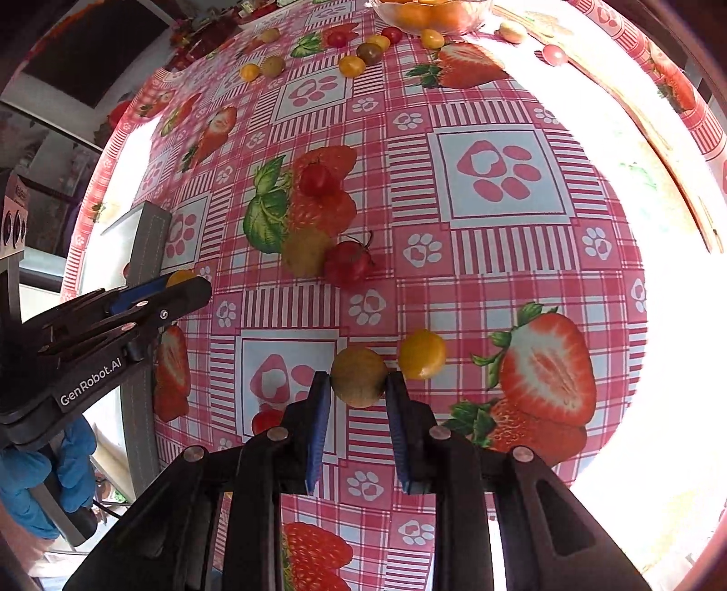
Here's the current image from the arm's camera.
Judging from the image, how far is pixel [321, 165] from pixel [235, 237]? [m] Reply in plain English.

The straight-line distance between pixel [321, 165] and pixel [235, 237] is 0.081 m.

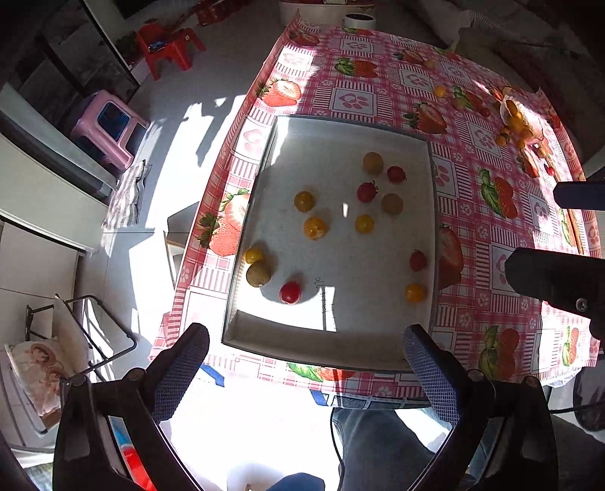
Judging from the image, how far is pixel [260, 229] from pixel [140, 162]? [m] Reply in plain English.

The straight-line distance between pixel [260, 229] and pixel [140, 162] is 1.272 m.

